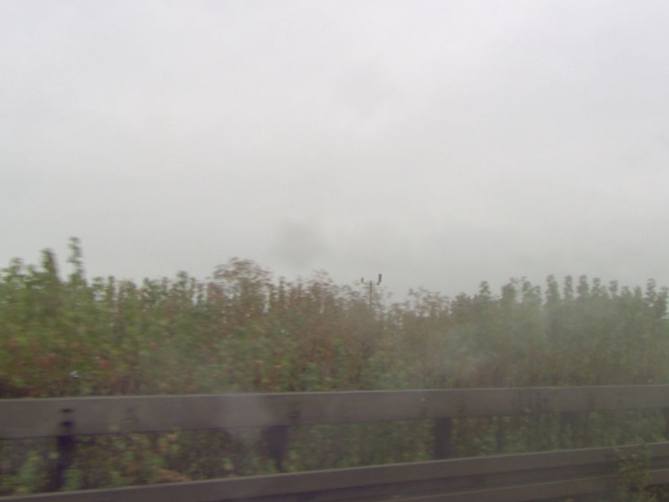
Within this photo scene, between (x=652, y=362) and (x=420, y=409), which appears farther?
(x=652, y=362)

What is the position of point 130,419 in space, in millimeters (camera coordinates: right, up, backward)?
(-1073, -846, -3901)

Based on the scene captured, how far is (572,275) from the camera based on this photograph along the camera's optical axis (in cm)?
643

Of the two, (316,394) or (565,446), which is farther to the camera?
(565,446)

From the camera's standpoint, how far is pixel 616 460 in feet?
18.7

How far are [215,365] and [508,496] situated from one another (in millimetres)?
2205

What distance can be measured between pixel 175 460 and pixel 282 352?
1206 mm

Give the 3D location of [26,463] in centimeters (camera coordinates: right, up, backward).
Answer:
(-156, -103, -368)

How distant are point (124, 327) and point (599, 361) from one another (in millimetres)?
4132

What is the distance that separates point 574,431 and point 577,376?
2.21 feet

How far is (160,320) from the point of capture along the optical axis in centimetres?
428

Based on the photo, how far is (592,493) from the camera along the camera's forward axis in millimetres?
5537

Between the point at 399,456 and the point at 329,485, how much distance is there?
3.21 feet

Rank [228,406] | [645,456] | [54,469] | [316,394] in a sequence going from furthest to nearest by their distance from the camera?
[645,456], [316,394], [228,406], [54,469]

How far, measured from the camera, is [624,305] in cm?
662

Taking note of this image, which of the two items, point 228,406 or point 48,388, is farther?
point 228,406

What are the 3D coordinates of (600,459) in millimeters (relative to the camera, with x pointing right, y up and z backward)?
(1870, -1428, -5626)

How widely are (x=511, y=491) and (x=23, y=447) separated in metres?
3.10

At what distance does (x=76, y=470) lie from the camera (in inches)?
138

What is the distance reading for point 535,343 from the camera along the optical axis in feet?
19.2

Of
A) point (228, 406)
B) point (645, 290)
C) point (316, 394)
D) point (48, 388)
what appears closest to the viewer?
point (48, 388)

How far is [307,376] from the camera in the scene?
4.67 metres

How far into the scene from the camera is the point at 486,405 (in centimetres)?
542
